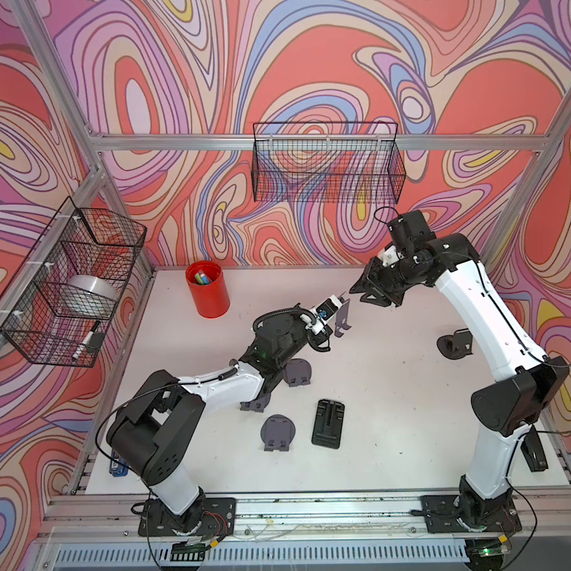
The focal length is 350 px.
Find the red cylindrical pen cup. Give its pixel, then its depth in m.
(206, 280), 1.048 m
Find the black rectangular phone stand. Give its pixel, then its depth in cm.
(327, 428), 85.3 cm
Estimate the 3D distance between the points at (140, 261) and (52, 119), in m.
0.49
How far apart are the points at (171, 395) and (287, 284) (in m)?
0.76
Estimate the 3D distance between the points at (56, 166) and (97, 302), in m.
0.35
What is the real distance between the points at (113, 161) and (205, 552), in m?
0.98
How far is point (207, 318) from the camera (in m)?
1.09
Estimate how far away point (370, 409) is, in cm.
90.9
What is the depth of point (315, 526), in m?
0.74
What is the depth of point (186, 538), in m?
0.72
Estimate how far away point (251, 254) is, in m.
1.23
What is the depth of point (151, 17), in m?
0.73
